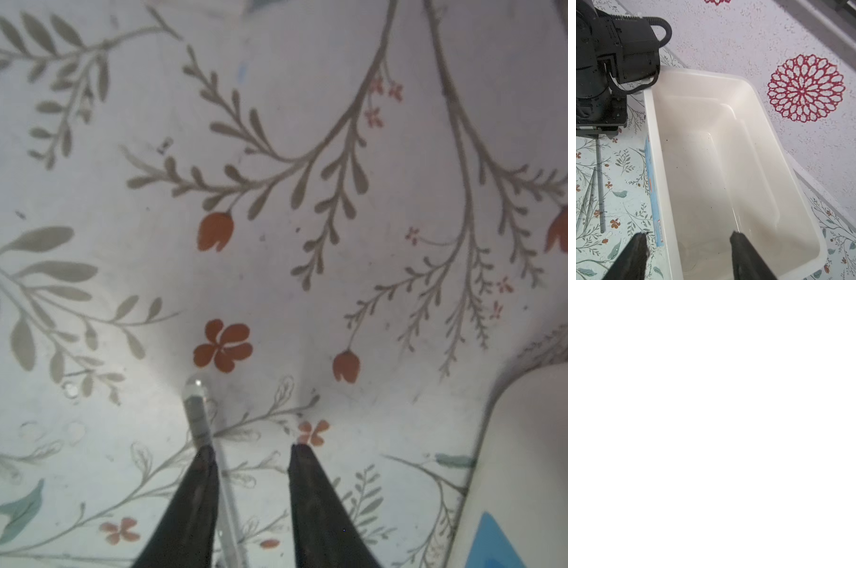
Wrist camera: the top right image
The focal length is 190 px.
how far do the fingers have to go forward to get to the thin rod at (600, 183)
Something like 22.2 centimeters.
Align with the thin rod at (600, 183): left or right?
Going by the photo, left.
